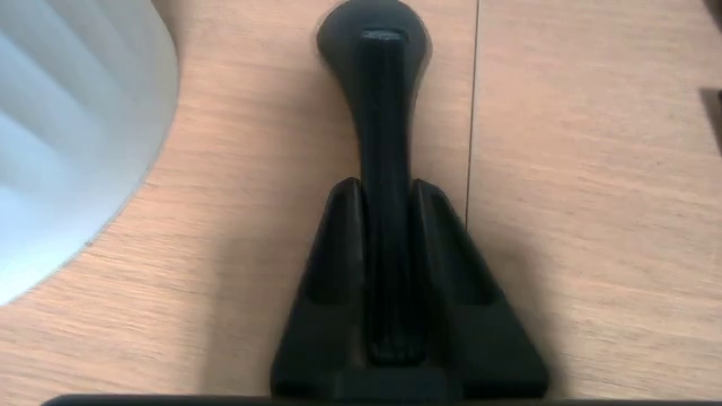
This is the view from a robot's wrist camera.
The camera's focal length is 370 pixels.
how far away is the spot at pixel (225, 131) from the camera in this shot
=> Measured from the camera, the spot at pixel (225, 131) is 14.6 cm away.
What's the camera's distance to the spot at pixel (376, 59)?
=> The range from the camera to the spot at pixel (376, 59) is 13.6 cm.
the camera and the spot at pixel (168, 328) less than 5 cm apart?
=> Nope
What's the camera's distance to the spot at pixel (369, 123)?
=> The spot at pixel (369, 123) sits 12.8 cm from the camera.
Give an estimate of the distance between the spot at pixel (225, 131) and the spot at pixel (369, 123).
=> Straight-line distance, the spot at pixel (225, 131) to the spot at pixel (369, 123): 5.9 cm.
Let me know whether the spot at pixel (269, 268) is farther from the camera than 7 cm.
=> Yep
